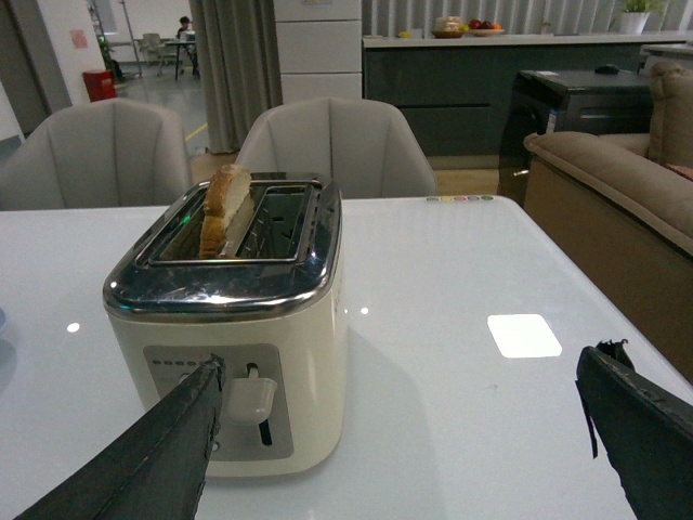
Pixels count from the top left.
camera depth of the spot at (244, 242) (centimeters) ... 33
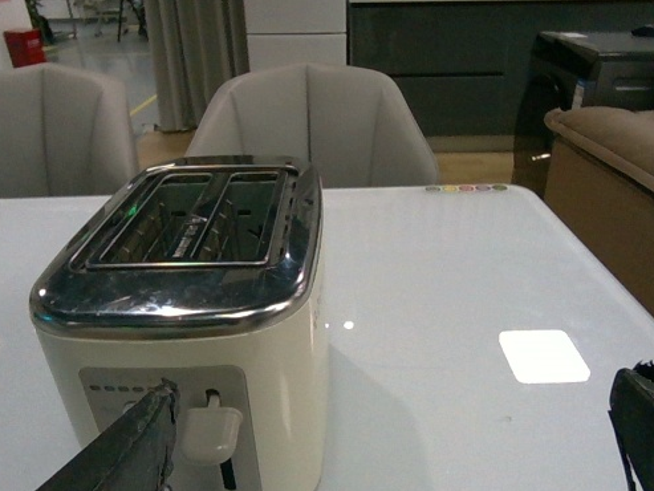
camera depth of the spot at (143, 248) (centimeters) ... 35
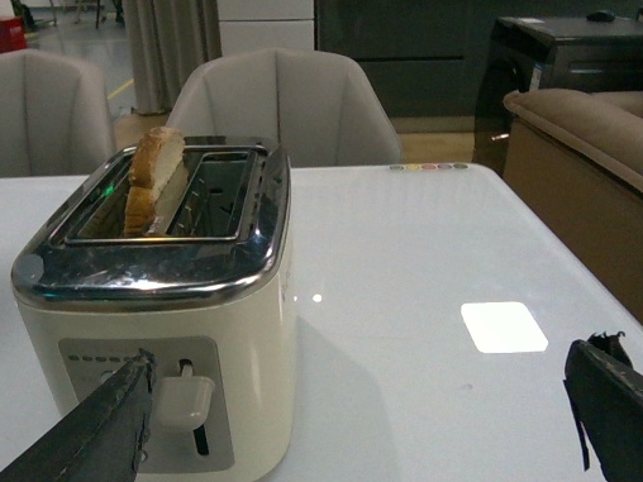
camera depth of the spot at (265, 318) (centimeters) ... 28
